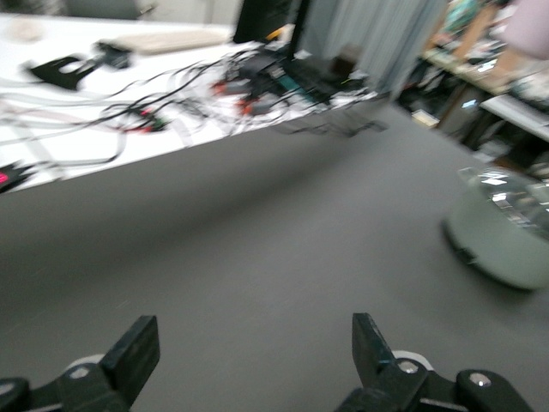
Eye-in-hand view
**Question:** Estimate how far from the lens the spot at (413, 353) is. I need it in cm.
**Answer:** The depth is 47.9 centimetres.

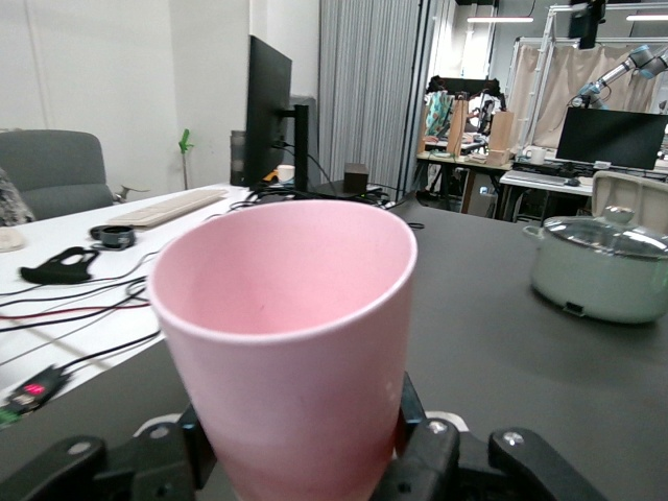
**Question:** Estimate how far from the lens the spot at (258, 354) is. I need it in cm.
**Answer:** The depth is 7.9 centimetres.

